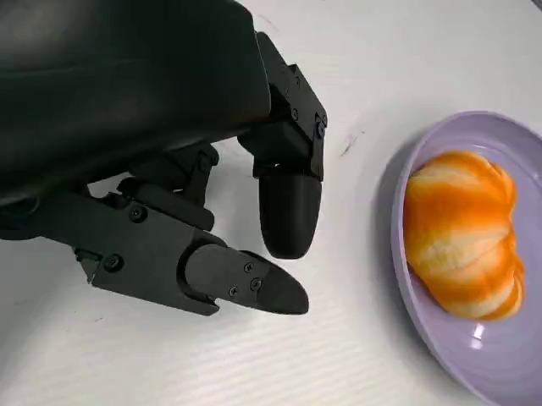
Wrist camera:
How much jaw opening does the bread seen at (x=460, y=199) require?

~5.8 cm

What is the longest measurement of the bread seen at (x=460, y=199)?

~9.9 cm

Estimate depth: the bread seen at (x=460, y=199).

~17.9 cm

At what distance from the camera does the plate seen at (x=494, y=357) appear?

~21.8 cm

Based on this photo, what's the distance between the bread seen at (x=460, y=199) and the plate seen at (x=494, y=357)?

~12.1 cm

